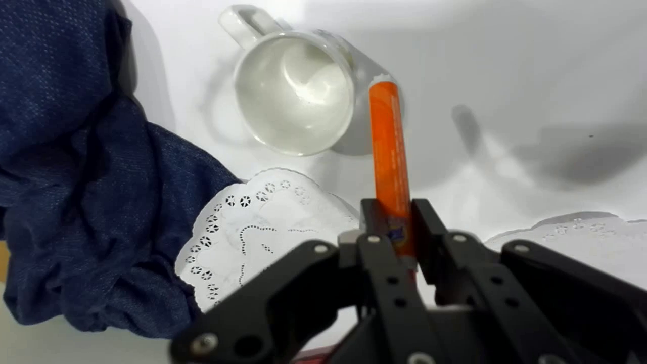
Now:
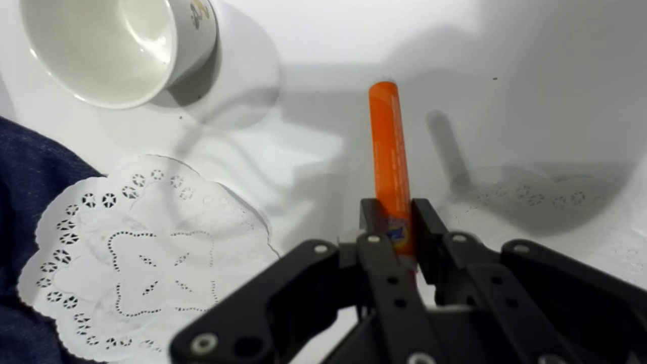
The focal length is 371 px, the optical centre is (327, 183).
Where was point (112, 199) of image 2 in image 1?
[247, 200]
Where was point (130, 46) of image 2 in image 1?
[286, 91]
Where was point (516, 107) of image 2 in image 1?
[600, 160]
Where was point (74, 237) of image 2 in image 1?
[215, 228]
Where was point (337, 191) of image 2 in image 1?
hidden
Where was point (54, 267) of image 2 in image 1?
[199, 248]
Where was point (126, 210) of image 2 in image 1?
[257, 209]
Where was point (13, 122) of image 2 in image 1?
[174, 134]
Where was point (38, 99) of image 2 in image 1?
[196, 118]
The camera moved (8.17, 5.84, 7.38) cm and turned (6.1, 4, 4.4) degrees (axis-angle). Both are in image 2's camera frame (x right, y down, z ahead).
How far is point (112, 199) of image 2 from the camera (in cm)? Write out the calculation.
Same point in image 1: (247, 200)
Lens distortion: small
With the camera's turn undone = (247, 200) rotated by (-6.1, -4, -4.4) degrees = (221, 248)
Shift in x = 221 - 112 = 109 px
Pixels from centre = 221 - 327 = -106 px
Depth = (focal length * move right - pixels from centre * move ahead) / shift = (371 * 8.17 - (-106) * 7.38) / 109 = (3031.07 - (-782.28)) / 109 = 3813.35 / 109 = 35.0 cm
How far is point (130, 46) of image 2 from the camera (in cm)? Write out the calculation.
Same point in image 1: (286, 91)
Lens distortion: small
With the camera's turn undone = (286, 91) rotated by (-6.1, -4, -4.4) degrees = (255, 136)
Shift in x = 255 - 130 = 125 px
Pixels from centre = 255 - 327 = -72 px
Depth = (focal length * move right - pixels from centre * move ahead) / shift = (371 * 8.17 - (-72) * 7.38) / 125 = (3031.07 - (-531.36)) / 125 = 3562.43 / 125 = 28.5 cm
